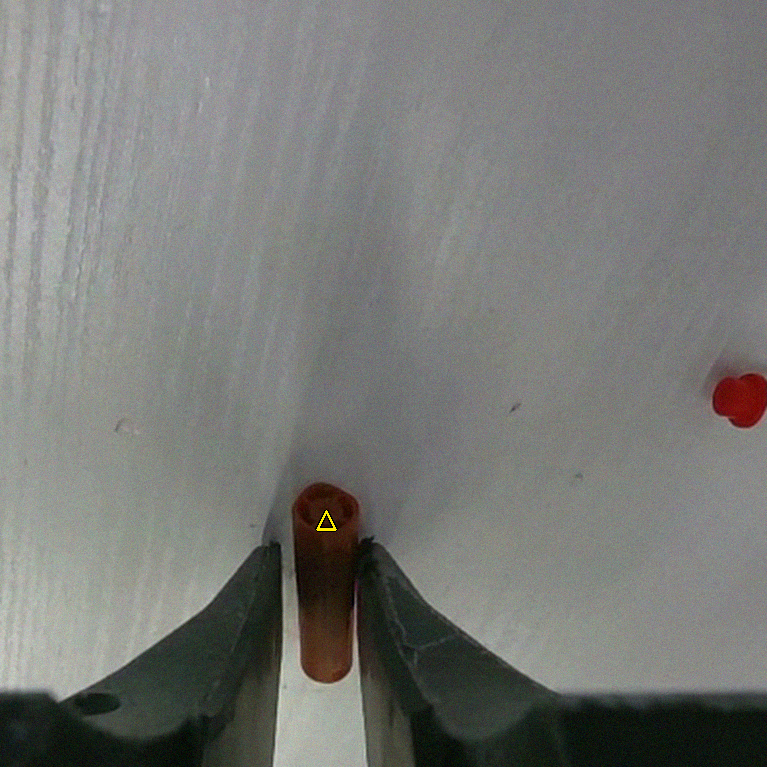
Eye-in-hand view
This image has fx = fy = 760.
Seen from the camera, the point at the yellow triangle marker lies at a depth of 14cm.
